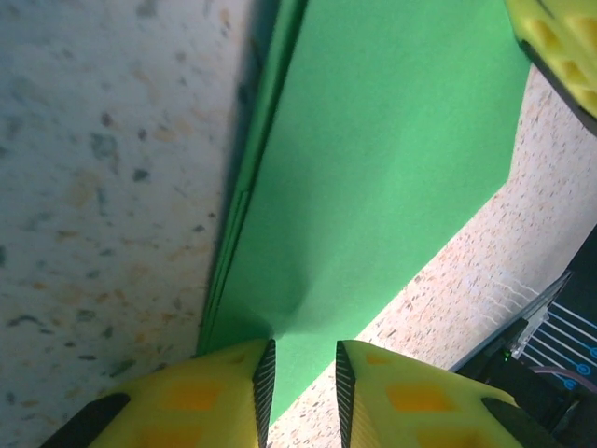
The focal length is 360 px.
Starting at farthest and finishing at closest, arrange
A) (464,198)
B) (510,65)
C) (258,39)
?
(464,198)
(510,65)
(258,39)

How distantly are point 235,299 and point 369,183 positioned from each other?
4.1 centimetres

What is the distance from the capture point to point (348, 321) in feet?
0.39

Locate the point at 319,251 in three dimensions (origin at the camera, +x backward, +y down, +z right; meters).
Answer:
(-0.088, 0.007, 0.005)

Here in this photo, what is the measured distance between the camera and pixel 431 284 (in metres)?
0.16

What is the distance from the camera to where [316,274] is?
0.09 meters

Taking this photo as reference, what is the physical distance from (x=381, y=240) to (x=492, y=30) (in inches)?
2.38

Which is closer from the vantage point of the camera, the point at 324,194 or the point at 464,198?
the point at 324,194

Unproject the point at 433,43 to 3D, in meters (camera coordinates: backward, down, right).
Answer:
(-0.077, -0.039, 0.029)

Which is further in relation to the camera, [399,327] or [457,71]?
[399,327]

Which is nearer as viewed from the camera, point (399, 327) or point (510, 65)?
point (510, 65)

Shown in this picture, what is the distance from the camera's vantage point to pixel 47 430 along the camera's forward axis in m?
0.06

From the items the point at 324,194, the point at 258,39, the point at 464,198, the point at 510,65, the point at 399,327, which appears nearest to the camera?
the point at 258,39

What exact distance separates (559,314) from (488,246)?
1.798ft

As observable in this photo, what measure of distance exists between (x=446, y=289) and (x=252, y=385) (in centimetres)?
13.4

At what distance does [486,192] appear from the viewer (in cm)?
14.2

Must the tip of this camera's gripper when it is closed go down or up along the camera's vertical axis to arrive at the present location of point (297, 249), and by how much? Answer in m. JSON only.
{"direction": "up", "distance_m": 0.028}

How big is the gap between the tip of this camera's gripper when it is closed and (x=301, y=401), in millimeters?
45

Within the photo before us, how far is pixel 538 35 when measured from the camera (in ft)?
0.28

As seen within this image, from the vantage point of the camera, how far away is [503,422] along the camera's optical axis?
0.06 metres

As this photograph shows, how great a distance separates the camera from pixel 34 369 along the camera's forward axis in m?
0.06

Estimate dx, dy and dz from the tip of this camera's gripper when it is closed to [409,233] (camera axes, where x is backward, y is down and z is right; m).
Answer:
(-0.023, -0.031, 0.035)

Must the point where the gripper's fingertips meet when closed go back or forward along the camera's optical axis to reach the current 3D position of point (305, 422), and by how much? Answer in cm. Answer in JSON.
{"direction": "forward", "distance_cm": 4.6}

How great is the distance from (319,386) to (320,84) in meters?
0.11

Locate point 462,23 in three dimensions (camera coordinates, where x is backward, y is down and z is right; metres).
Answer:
(-0.080, -0.044, 0.036)

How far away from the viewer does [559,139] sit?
17.4cm

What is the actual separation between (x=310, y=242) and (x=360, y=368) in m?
0.03
